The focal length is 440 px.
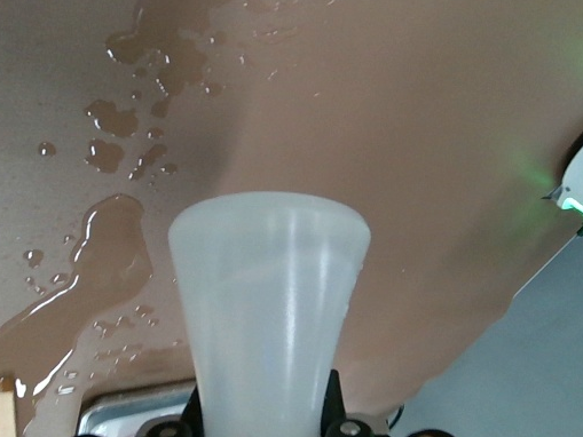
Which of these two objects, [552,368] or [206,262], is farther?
[552,368]

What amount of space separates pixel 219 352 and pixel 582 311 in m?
1.47

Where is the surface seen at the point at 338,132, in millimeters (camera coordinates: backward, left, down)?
(-364, -38, -71)

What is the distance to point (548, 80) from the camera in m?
0.42

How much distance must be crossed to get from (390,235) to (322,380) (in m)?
0.40

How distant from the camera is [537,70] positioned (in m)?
0.41

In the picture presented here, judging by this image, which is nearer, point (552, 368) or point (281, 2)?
point (281, 2)

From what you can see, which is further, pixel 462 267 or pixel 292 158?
pixel 462 267

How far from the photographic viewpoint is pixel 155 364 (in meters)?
0.50

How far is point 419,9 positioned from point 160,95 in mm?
189

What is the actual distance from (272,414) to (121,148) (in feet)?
0.76

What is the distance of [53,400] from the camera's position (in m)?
0.47

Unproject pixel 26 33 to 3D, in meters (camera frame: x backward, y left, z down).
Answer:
(-0.231, 0.136, -0.095)

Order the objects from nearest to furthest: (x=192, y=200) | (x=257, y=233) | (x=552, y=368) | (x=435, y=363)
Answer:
(x=257, y=233)
(x=192, y=200)
(x=435, y=363)
(x=552, y=368)

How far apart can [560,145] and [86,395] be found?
2.018 ft

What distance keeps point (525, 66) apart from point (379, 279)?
0.29 metres

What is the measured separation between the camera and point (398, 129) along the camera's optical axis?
1.279 feet

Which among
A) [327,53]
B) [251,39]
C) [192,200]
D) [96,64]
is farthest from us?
[192,200]

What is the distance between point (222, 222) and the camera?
12.6 cm

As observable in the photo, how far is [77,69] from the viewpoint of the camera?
25.2cm

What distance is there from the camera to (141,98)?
279mm

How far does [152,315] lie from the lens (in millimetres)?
434

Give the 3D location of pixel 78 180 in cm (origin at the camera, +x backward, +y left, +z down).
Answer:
(-30.1, 14.4, -2.6)
